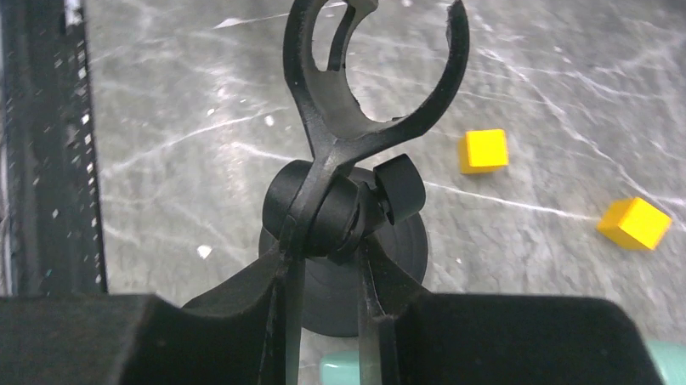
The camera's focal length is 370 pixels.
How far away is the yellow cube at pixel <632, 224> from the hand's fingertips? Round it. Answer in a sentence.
The yellow cube at pixel <632, 224> lies roughly 21cm from the fingertips.
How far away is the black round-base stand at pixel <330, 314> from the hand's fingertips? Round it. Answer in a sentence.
The black round-base stand at pixel <330, 314> lies roughly 11cm from the fingertips.
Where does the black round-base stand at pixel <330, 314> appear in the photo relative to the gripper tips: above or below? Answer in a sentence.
The black round-base stand at pixel <330, 314> appears below the gripper tips in the photo.
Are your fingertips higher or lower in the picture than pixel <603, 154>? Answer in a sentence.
The fingertips are lower in the picture.
